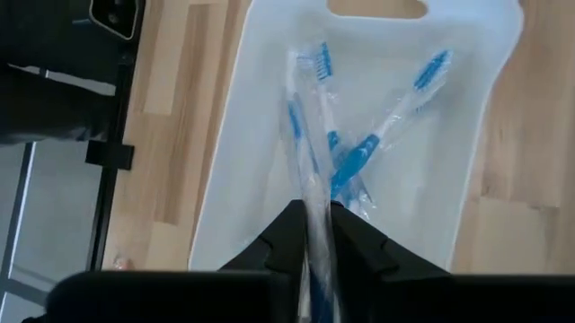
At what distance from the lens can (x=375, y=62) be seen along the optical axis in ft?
0.73

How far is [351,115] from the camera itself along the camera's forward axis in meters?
0.22

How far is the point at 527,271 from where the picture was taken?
186mm

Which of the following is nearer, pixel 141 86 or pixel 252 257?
pixel 252 257

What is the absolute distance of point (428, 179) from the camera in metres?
0.21

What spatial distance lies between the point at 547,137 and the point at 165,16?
335 millimetres

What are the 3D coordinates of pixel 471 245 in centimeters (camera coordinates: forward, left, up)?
(19.7, -12.5, -5.6)

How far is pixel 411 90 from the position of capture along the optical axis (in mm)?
212

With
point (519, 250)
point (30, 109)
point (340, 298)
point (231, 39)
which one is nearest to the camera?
point (340, 298)

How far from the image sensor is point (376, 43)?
22.1 centimetres

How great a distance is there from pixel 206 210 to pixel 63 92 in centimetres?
66.5

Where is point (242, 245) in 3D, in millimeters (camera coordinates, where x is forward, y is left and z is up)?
(242, 38, -68)

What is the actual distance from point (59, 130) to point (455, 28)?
0.83 m

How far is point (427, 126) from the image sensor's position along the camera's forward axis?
0.685 ft

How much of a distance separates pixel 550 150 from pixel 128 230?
0.35 meters

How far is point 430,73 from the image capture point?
20.8 cm
